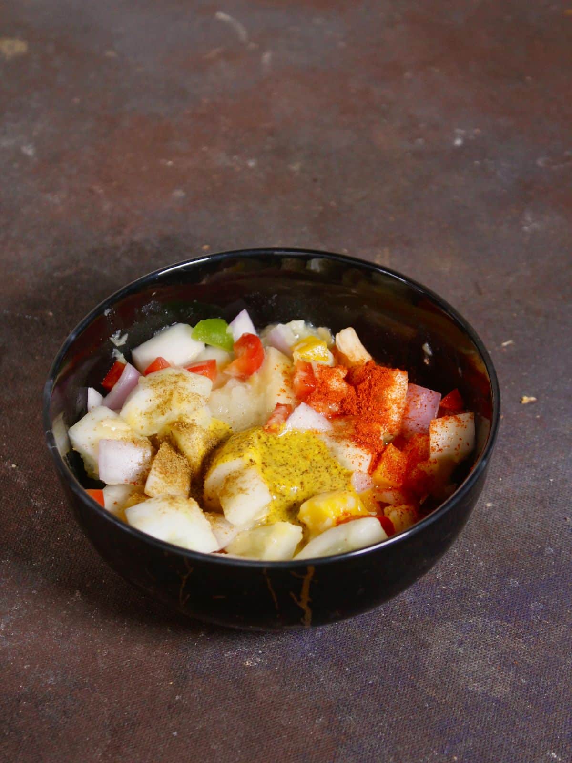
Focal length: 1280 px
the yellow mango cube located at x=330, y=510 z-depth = 15.1 inches.
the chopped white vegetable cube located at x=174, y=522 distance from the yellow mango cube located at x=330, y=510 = 1.8 inches.
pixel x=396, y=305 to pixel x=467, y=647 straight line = 4.8 inches.
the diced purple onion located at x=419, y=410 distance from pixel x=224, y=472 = 3.0 inches.
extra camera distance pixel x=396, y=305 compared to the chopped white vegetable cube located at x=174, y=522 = 3.2 inches.
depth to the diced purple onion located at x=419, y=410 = 17.1 inches.
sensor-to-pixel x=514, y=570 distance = 16.8 inches.
